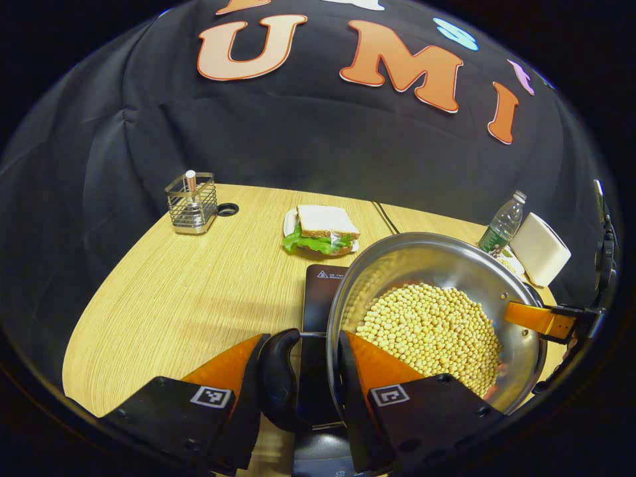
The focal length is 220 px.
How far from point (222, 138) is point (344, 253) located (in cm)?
51.8

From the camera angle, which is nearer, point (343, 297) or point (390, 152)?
point (343, 297)

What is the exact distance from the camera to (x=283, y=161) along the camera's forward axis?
0.573 m

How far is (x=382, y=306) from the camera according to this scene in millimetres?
196

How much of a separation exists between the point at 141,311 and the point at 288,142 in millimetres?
563

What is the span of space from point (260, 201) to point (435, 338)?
46.7 centimetres

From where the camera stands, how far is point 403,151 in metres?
0.537

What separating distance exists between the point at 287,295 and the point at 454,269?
226mm

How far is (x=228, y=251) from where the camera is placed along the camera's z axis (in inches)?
13.37

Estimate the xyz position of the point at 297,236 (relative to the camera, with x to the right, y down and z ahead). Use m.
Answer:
(-0.036, -0.003, 0.364)

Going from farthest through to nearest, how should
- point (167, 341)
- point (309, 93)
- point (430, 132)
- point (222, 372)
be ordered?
1. point (430, 132)
2. point (309, 93)
3. point (167, 341)
4. point (222, 372)

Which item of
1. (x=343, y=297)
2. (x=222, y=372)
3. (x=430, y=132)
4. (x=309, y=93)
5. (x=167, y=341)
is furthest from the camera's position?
(x=430, y=132)

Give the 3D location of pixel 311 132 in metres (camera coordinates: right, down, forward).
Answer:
(-0.012, -0.330, 0.513)

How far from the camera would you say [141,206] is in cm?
54.5

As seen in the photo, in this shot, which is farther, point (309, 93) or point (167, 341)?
point (309, 93)

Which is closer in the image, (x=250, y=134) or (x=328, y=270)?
(x=328, y=270)

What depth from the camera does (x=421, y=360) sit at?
14.6 centimetres

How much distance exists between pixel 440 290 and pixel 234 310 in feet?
0.861

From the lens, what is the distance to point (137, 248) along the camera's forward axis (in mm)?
297

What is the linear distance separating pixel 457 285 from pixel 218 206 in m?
0.481

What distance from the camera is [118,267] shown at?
0.813ft

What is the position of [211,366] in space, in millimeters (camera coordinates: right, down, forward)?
(-54, 77, 82)

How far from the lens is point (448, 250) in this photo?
212 millimetres
